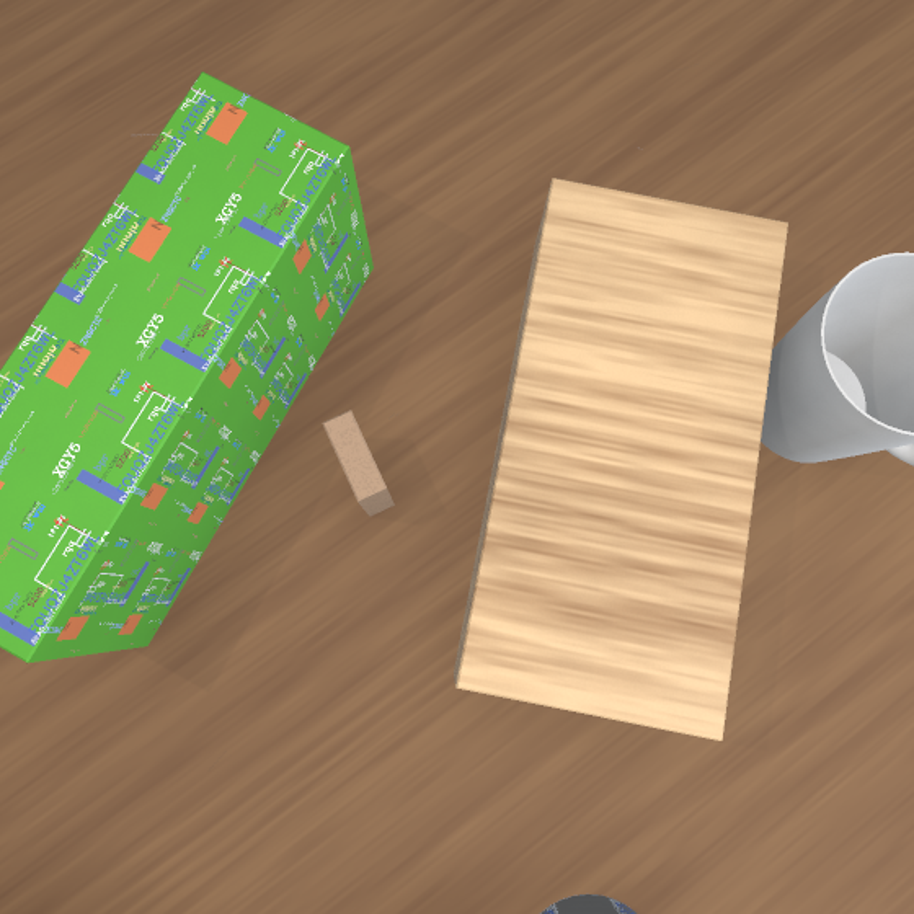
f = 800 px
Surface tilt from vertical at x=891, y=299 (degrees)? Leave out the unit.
4
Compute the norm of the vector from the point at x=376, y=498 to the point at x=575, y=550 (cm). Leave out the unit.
9
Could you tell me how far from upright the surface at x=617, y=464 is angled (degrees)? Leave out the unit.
90
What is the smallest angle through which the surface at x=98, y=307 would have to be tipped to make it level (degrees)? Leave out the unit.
0
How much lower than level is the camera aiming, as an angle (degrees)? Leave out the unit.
79
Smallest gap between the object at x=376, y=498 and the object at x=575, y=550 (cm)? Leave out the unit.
4
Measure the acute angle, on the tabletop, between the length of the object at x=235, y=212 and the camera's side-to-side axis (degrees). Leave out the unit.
62
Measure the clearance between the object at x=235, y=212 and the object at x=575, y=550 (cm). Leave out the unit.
8
